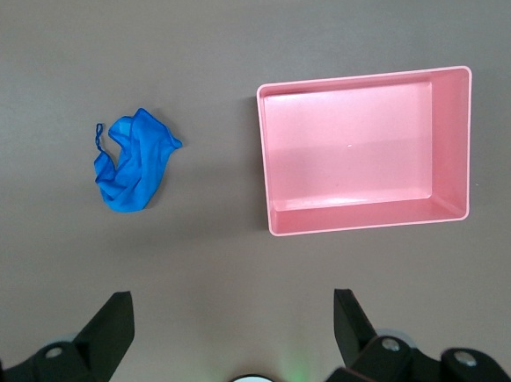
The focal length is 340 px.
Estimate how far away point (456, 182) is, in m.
0.566
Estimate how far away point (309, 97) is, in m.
0.606
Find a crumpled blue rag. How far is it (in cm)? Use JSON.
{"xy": [133, 161], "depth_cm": 62.1}
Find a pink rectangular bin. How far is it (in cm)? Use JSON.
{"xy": [276, 162], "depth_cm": 63.1}
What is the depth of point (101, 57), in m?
0.598
